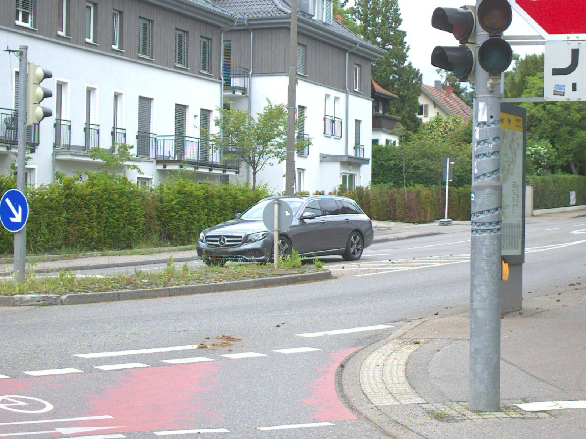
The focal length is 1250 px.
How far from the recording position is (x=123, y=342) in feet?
42.7

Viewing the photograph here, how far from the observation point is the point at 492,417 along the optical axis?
28.7 ft

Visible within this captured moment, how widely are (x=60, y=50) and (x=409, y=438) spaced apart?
3588 centimetres

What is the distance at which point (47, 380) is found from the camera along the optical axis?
1039cm

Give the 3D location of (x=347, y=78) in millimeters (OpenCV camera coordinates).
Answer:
(2819, -7284, 65132)

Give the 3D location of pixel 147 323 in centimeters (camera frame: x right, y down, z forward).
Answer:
(-172, 122, 1486)

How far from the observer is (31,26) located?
134 ft

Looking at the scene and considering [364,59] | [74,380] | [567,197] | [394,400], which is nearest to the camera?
[394,400]

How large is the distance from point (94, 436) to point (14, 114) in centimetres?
3327

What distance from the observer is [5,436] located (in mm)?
7982

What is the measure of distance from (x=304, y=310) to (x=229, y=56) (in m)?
38.1

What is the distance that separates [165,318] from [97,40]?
3076 centimetres

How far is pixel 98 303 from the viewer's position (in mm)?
17201

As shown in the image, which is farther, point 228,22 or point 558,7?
point 228,22

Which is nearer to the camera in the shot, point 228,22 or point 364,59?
point 228,22

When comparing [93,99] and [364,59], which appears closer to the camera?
[93,99]

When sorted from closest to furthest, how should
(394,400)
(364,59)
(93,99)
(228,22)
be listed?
(394,400)
(93,99)
(228,22)
(364,59)

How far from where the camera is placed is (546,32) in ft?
29.1

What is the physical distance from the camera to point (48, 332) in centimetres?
1373

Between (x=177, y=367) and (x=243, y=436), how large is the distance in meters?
3.24

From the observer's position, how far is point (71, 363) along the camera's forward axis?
11.3 metres

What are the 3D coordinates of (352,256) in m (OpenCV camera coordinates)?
(1.40, 0.87, 29.61)

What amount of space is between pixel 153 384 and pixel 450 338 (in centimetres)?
420
